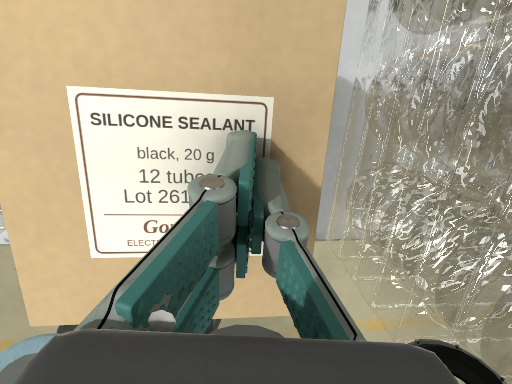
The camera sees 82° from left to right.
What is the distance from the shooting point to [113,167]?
0.142 metres

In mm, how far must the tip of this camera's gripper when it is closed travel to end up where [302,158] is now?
36

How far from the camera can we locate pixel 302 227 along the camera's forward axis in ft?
0.311

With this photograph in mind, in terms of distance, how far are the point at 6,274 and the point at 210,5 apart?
141.3cm

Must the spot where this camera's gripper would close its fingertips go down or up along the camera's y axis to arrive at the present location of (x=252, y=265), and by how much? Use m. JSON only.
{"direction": "down", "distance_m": 0.043}

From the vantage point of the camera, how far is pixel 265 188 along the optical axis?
0.115m

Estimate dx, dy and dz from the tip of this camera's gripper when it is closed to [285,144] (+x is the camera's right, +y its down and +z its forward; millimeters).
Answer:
(17, -23, 16)

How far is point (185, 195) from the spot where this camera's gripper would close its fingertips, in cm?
3.9

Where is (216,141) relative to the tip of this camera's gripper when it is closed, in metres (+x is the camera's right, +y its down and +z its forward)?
(-0.017, -0.024, 0.011)

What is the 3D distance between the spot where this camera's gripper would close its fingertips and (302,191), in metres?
0.037

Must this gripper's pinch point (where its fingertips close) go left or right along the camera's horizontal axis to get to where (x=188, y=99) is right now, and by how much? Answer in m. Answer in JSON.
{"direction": "left", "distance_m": 0.029}

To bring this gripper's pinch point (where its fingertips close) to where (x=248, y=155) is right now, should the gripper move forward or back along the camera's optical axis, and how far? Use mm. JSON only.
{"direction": "back", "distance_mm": 21}

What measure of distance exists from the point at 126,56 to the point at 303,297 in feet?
0.398

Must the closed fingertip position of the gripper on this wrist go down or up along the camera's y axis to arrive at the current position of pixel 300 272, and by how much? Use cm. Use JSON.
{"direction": "down", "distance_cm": 2.2}

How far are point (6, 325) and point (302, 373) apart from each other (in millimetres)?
1630

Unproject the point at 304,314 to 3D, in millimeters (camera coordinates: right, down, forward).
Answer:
(13, 32, 78)

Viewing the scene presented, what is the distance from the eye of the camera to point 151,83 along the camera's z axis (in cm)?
13.2

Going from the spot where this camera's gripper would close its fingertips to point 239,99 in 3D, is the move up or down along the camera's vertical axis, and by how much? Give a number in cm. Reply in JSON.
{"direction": "up", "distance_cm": 4.3}

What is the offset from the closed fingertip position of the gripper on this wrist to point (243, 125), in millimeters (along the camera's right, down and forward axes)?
(-4, -31, 10)

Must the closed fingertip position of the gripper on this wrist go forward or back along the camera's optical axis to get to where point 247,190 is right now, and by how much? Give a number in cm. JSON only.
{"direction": "back", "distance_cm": 3.7}
